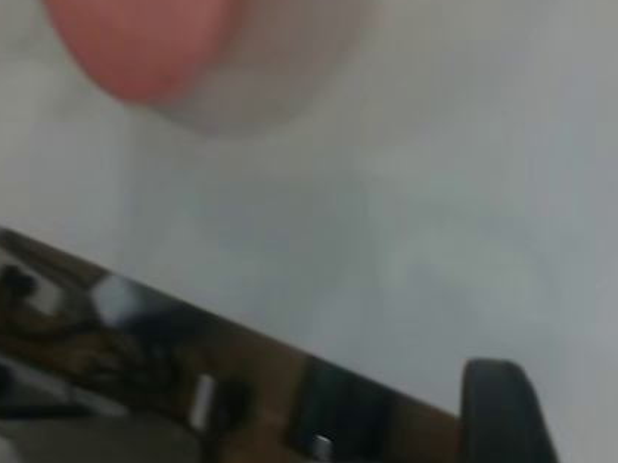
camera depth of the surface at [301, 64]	455 mm.
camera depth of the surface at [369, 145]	430 mm.
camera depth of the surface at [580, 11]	393 mm.
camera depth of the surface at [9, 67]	552 mm.
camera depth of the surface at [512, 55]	404 mm.
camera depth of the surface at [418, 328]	403 mm.
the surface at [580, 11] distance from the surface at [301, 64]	138 mm.
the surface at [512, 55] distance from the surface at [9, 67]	314 mm.
